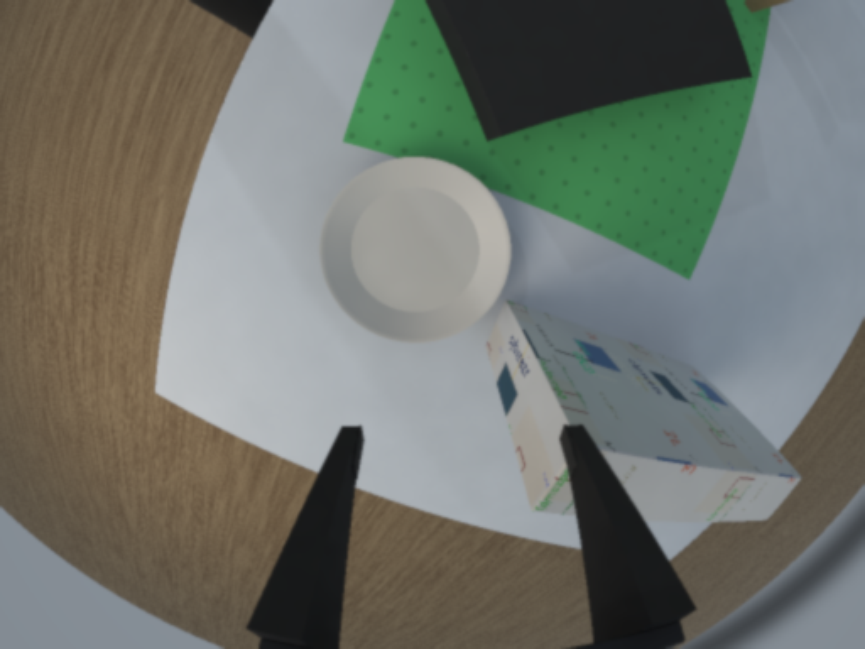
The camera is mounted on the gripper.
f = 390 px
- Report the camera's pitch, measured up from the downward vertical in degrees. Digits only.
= 23
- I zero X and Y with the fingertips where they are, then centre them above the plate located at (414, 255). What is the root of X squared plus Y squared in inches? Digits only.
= 1.3
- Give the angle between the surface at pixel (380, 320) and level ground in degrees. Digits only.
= 28
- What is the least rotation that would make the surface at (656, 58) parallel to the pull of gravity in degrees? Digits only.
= 90
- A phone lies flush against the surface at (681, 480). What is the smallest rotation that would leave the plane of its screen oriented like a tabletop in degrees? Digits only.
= 0
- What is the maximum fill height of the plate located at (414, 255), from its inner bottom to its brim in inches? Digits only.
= 0.4
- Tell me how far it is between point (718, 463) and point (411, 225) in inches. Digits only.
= 9.8
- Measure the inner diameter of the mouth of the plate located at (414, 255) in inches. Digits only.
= 5.3
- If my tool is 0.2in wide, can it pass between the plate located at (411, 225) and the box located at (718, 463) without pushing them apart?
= yes
